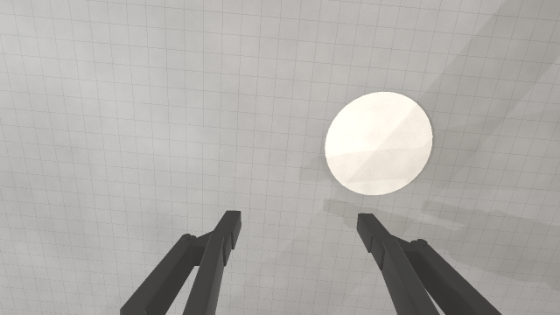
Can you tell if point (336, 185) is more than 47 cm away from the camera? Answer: no
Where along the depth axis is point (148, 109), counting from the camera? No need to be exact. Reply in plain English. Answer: 20 cm from the camera.
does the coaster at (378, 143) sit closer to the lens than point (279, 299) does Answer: yes
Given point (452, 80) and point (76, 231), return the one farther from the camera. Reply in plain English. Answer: Point (76, 231) is deeper.
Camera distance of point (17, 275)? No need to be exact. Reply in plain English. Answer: It's 25 cm away.
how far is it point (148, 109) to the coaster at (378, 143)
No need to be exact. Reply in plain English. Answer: That's roughly 20 cm.
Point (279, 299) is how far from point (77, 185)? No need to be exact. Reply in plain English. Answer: 23 cm or so.
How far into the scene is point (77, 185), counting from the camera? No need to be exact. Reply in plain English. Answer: I'd say 22 cm.
